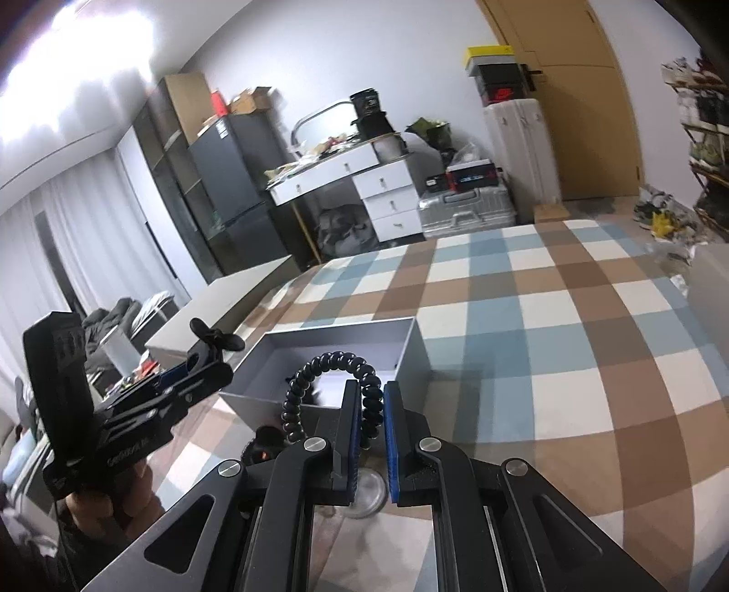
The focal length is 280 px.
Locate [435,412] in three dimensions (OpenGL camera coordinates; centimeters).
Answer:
(5.2, -8.0, -22.1)

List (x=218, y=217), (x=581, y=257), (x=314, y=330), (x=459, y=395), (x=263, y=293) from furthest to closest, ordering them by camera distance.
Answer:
1. (x=218, y=217)
2. (x=263, y=293)
3. (x=581, y=257)
4. (x=314, y=330)
5. (x=459, y=395)

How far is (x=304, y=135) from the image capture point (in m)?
1.78

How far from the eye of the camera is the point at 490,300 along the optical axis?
0.32 m

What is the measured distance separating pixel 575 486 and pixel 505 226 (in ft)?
4.36

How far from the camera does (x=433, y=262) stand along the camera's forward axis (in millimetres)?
455

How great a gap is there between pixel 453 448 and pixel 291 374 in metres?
0.28

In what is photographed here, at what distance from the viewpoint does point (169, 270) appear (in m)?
2.66

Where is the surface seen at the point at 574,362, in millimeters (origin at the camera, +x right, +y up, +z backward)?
(176, -40, -197)

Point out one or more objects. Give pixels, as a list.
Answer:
- round clear lid [365, 494]
- black spiral hair tie [328, 387]

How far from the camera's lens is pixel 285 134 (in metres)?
1.87

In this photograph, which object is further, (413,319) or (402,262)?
(402,262)

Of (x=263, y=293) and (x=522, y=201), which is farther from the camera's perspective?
(x=522, y=201)

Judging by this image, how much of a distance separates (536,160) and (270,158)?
73.72 inches

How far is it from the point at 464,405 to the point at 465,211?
1238 millimetres

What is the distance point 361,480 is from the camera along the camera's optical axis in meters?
0.19

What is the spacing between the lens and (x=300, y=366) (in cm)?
32.3

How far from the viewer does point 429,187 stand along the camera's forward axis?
1.36 m
